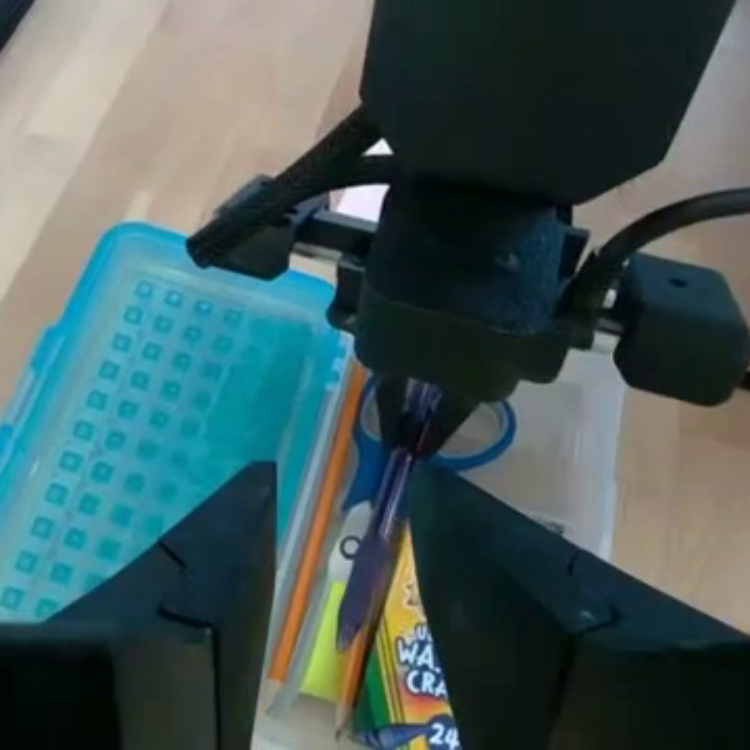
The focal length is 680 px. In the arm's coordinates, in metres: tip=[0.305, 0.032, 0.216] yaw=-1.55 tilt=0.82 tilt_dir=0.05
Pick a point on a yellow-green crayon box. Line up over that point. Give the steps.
Yellow-green crayon box: pixel (407, 719)
Where the gripper would land: (327, 644)
Offset right in the image ≈ 0.030 m
Offset up in the image ≈ -0.031 m
Image right, in the arm's axes = (cos(yaw), sin(yaw)) = (cos(-1.55), sin(-1.55)) = (0.021, -1.000)
Image up, in the arm's axes = (-sin(yaw), cos(yaw)) = (1.000, 0.021)
Move = offset right · image right + offset up · image up = 0.030 · (0.021, -1.000) + (-0.031) · (1.000, 0.021) = (-0.030, -0.031) m
Target = tip + move = (0.305, 0.032) + (-0.030, -0.031) = (0.275, 0.001) m
Length of the move = √((-0.030)² + (-0.031)²) = 0.043 m
Lined up before moving (within 0.02 m)? 0.043 ≥ 0.02, so no
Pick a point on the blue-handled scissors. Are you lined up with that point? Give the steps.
Blue-handled scissors: pixel (490, 451)
Where the gripper would land: (327, 644)
Offset right in the image ≈ 0.083 m
Offset up in the image ≈ 0.088 m
Image right, in the arm's axes = (cos(yaw), sin(yaw)) = (cos(-1.55), sin(-1.55)) = (0.021, -1.000)
Image up, in the arm's axes = (-sin(yaw), cos(yaw)) = (1.000, 0.021)
Move = offset right · image right + offset up · image up = 0.083 · (0.021, -1.000) + 0.088 · (1.000, 0.021) = (0.090, -0.081) m
Target = tip + move = (0.305, 0.032) + (0.090, -0.081) = (0.395, -0.049) m
Length of the move = √(0.090² + (-0.081)²) = 0.121 m
Lined up (within 0.02 m)? 0.121 ≥ 0.02, so no
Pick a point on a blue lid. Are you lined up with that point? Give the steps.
Blue lid: pixel (188, 361)
Where the gripper would land: (327, 644)
Offset right in the image ≈ -0.069 m
Offset up in the image ≈ 0.141 m
Image right, in the arm's axes = (cos(yaw), sin(yaw)) = (cos(-1.55), sin(-1.55)) = (0.021, -1.000)
Image up, in the arm's axes = (-sin(yaw), cos(yaw)) = (1.000, 0.021)
Move = offset right · image right + offset up · image up = -0.069 · (0.021, -1.000) + 0.141 · (1.000, 0.021) = (0.140, 0.072) m
Target = tip + move = (0.305, 0.032) + (0.140, 0.072) = (0.445, 0.104) m
Length of the move = √(0.140² + 0.072²) = 0.157 m
Lined up (within 0.02 m)? 0.157 ≥ 0.02, so no
